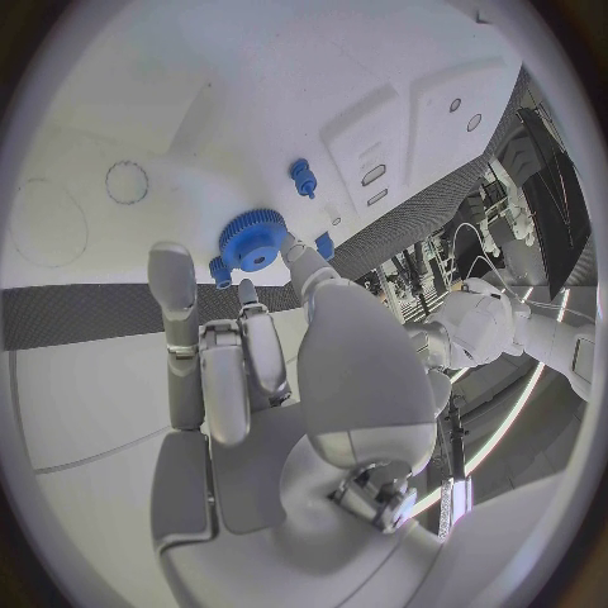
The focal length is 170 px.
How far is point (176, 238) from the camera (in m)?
0.103
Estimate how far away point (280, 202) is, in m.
0.125
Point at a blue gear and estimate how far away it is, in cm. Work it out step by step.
Position in the image: (252, 241)
Opposite edges: (222, 256), (285, 224)
Size in the image = √((285 − 222)² + (256 − 224)²) = 71 px
Physical size ≈ 5.7 cm
Distance from the camera = focal length × physical size ÷ size in the image = 170 × 5.7 ÷ 71 = 13.6 cm
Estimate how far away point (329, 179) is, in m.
0.122
